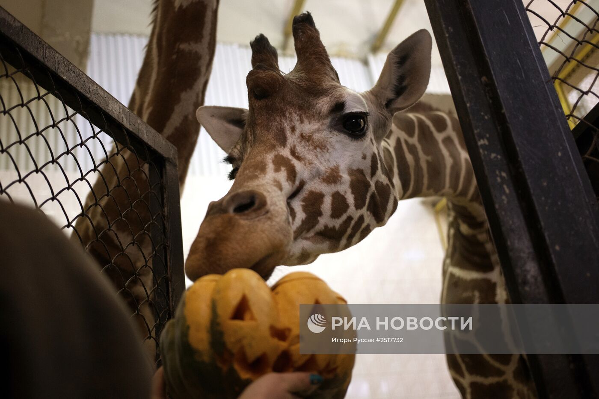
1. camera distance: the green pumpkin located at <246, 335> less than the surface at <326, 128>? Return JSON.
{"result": true}
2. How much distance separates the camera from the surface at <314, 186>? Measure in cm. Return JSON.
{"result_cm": 120.7}
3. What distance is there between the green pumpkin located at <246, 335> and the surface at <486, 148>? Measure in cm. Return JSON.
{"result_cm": 42.2}
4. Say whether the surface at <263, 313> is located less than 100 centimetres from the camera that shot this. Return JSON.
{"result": true}
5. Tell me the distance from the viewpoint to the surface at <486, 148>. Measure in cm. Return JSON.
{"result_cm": 96.3}
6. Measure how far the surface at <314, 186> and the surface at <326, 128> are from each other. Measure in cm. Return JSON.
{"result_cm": 12.9}
